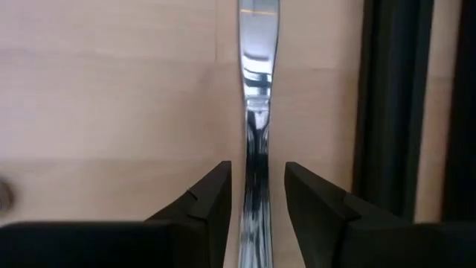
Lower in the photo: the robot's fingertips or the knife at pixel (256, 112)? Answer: The robot's fingertips are lower in the photo.
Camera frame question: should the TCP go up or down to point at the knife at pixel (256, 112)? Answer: Nudge it up.
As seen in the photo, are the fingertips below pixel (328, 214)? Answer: No.
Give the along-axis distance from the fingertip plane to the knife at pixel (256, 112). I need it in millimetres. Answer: 20 millimeters ahead.
